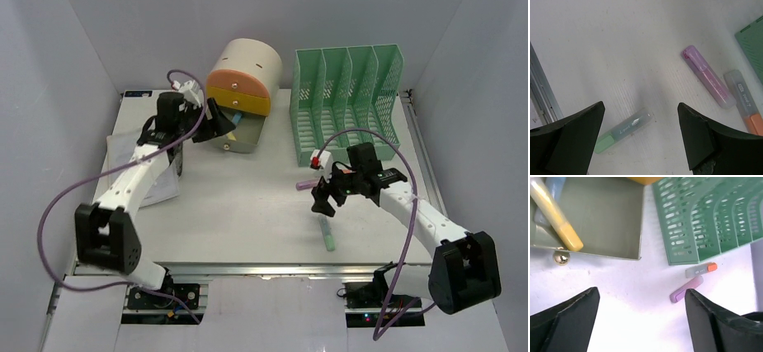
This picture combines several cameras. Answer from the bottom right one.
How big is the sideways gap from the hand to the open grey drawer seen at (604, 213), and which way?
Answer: 7.4 cm left, roughly.
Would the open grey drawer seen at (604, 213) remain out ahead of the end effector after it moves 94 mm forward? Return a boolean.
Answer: true
